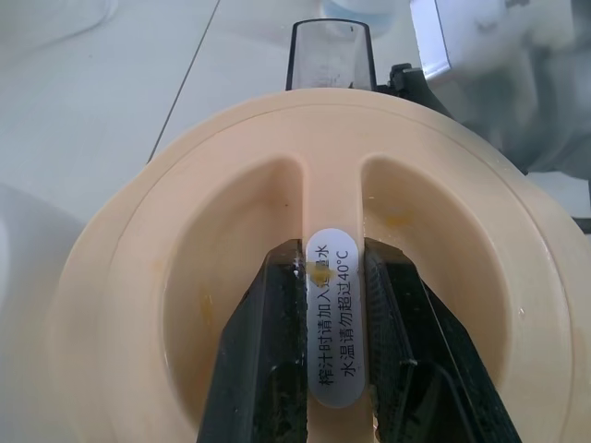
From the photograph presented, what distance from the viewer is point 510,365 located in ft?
0.275

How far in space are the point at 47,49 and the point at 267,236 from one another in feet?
1.147

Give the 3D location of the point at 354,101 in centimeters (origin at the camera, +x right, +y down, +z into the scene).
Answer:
(1.9, -3.8, 11.6)

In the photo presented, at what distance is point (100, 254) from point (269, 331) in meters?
0.056

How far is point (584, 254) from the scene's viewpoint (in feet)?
0.314

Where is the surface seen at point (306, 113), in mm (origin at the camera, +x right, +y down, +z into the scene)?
(4, -33, 113)

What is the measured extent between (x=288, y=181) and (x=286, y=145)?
0.035ft

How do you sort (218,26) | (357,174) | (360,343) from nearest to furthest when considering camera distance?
(360,343) → (357,174) → (218,26)

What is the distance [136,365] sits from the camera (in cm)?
8.2

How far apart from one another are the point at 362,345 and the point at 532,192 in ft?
0.227

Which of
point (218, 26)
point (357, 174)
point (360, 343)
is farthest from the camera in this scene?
point (218, 26)

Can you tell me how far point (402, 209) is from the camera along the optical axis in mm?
116

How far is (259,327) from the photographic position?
2.52 inches

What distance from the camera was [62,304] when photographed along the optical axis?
89mm

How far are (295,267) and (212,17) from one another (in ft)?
1.191

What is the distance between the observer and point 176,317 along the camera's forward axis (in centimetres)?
9.3

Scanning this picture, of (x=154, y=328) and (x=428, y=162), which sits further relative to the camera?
(x=428, y=162)

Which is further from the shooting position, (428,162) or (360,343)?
(428,162)

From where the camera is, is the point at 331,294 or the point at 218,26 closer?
the point at 331,294

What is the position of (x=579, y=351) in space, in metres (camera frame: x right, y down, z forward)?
(0.069, 0.032, 0.086)

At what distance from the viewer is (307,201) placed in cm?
9.8

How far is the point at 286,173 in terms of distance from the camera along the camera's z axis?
108 mm

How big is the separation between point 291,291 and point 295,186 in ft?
0.138
